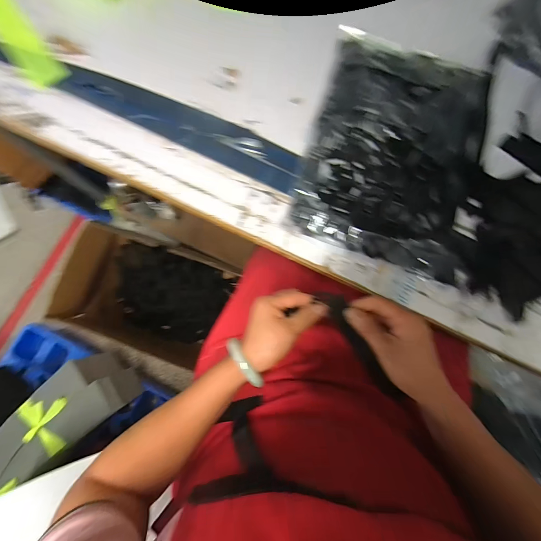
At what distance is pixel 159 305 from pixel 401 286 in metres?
0.884

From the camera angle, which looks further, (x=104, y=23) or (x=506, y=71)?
(x=104, y=23)

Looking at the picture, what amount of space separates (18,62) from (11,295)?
1071mm

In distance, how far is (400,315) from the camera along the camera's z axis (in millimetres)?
277

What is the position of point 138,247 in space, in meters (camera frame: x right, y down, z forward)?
(-0.507, -0.090, 0.966)

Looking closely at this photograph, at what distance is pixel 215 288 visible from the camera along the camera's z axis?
0.976m

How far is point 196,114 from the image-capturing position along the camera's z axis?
17.26 inches

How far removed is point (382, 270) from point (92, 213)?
42.95 inches

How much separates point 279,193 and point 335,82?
0.753ft

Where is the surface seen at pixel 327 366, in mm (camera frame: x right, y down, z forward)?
(88, 149, 391)

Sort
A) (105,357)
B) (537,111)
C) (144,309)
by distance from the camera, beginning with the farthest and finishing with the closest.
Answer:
(144,309) → (105,357) → (537,111)

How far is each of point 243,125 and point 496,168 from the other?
441mm

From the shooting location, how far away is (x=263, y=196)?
1.393ft

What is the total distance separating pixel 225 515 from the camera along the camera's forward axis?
18.9 centimetres

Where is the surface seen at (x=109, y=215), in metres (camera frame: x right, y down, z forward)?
(-0.670, -0.228, 1.049)

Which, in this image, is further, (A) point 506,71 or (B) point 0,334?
(B) point 0,334

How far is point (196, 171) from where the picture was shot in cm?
42.8

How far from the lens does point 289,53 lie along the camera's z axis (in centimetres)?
45.8

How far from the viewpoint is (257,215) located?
1.375ft

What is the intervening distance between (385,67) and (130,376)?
1093 mm

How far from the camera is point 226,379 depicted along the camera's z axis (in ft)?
1.014

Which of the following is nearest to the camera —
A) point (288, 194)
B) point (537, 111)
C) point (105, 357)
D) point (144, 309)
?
point (288, 194)

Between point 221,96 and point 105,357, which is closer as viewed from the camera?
point 221,96
